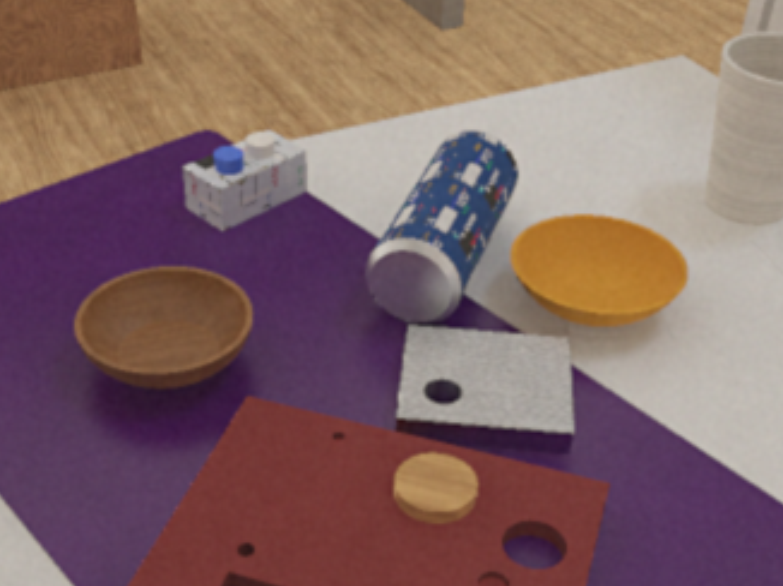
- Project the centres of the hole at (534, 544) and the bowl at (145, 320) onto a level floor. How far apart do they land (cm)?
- Roughly 22.1 cm
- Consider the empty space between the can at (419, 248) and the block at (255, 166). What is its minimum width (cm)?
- Roughly 7.7 cm
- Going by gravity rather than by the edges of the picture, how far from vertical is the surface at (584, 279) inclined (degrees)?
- Roughly 89°
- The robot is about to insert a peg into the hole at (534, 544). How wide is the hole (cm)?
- Roughly 2.8 cm
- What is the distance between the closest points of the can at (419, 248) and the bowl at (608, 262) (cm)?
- Roughly 1.3 cm
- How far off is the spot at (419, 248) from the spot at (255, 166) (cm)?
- Roughly 15.2 cm
